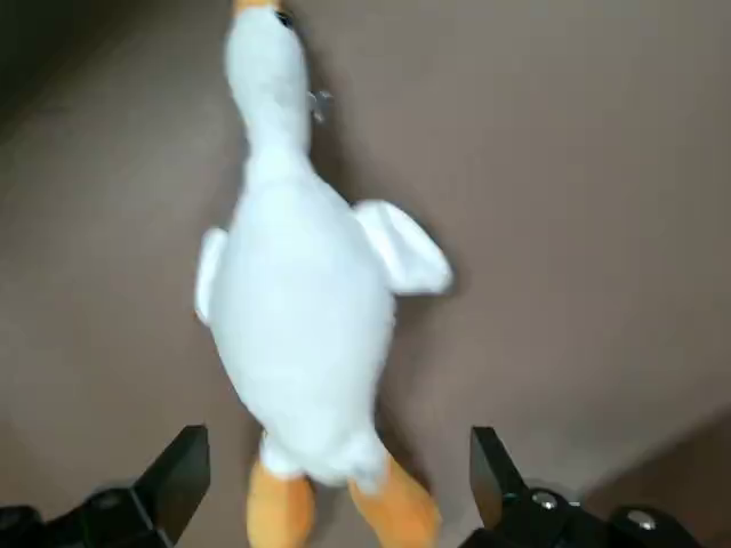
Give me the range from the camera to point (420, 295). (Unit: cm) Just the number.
30.4
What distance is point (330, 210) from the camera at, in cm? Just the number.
22.8
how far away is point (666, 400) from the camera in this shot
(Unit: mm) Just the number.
300
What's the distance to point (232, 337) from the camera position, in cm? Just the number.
23.0
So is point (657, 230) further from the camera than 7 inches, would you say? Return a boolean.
true
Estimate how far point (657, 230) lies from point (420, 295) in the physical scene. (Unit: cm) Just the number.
16.2
